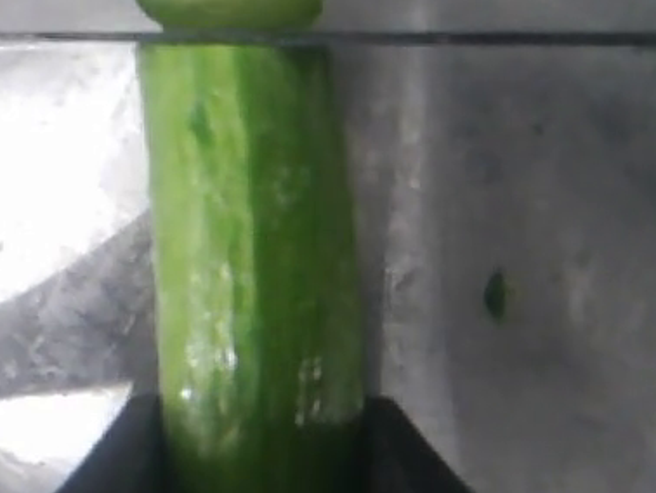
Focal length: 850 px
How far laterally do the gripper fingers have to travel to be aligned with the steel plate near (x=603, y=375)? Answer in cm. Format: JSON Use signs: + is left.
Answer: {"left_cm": -5.2}
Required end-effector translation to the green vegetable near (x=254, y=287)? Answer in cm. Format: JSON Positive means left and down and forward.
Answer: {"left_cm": 0.1, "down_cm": -3.3, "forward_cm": -1.5}
